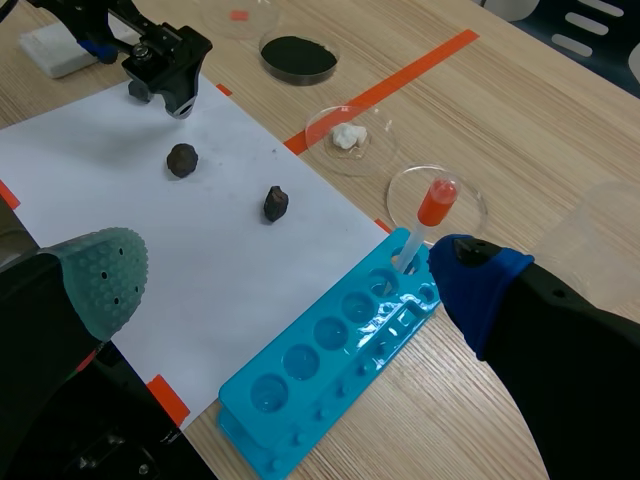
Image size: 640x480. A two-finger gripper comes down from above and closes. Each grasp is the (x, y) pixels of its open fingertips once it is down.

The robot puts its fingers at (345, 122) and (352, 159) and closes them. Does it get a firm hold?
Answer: Yes

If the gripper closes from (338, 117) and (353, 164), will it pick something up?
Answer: Yes

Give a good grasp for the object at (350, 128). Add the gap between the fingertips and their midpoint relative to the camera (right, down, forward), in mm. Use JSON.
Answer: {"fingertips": [[310, 140], [385, 136]], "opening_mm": 74, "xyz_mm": [21, -96, 376]}

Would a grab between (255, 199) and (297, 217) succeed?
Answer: Yes

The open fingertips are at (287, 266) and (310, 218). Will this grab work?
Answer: No

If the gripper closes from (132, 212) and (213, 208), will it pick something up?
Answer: No

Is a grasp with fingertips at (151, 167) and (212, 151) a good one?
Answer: Yes

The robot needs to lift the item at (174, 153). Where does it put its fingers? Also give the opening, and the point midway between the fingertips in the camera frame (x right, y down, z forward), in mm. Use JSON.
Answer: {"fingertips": [[166, 152], [201, 176]], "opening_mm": 42, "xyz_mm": [-123, -63, 336]}

